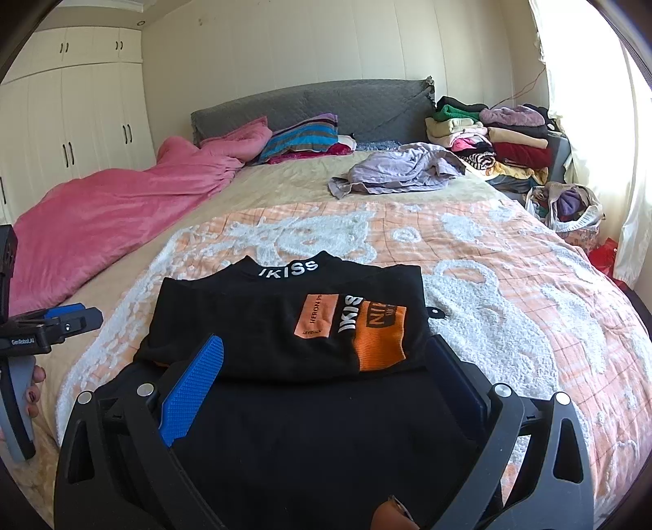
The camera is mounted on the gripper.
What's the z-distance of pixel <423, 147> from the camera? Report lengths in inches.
33.8 inches
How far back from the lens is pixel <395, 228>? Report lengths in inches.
19.8 inches
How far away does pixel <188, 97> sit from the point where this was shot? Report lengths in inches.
72.1 inches
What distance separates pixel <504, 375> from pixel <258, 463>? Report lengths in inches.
9.3 inches
